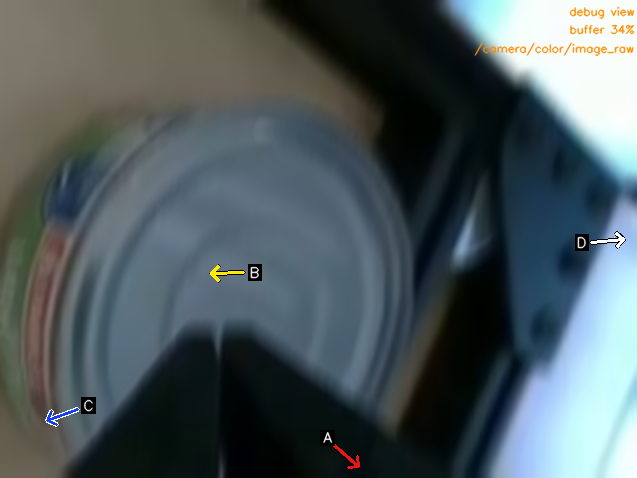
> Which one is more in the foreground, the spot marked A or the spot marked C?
the spot marked A
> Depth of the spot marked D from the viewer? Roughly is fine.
roughly 285 mm
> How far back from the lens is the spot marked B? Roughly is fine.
roughly 150 mm
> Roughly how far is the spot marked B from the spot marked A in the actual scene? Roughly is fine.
roughly 84 mm
